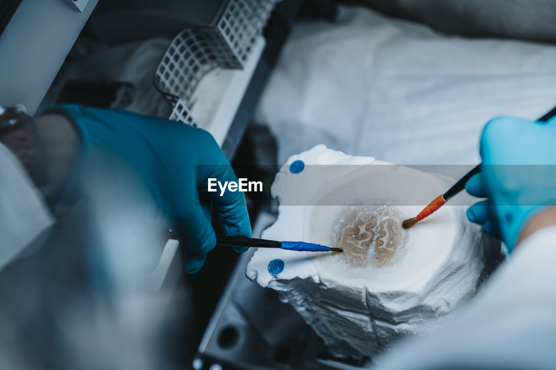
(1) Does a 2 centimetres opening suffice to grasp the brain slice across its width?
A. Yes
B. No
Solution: B
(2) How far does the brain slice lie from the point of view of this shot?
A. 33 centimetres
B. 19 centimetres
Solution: A
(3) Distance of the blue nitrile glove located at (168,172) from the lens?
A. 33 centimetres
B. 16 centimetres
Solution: A
